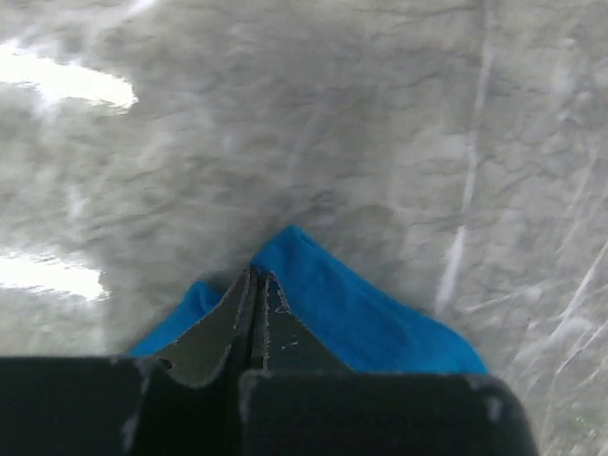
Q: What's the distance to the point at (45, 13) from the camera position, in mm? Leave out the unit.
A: 119
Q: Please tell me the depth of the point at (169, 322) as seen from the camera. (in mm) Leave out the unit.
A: 150
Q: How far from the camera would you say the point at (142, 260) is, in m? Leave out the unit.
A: 0.144
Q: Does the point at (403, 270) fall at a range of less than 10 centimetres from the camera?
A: no
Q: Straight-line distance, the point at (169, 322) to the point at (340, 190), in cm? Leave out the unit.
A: 7.2
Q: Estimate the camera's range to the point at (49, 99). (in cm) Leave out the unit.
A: 12.5
